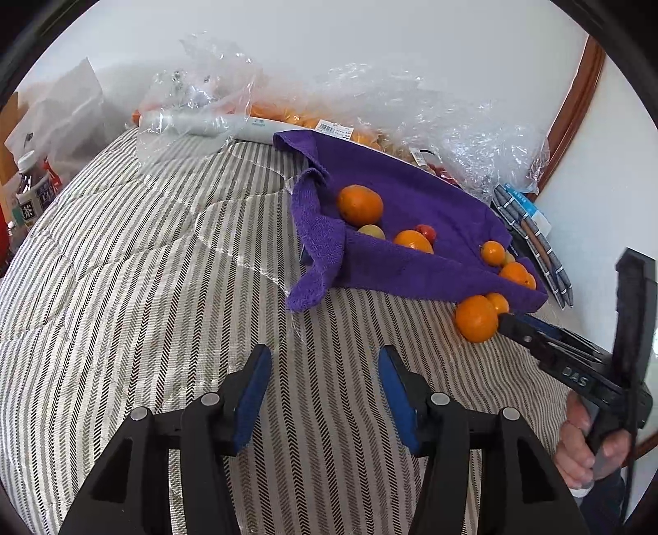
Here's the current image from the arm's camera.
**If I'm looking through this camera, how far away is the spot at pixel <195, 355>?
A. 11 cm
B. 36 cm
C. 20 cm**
A. 11 cm

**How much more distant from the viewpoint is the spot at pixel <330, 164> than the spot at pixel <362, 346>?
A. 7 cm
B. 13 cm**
B. 13 cm

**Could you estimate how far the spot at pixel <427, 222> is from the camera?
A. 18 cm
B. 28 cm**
B. 28 cm

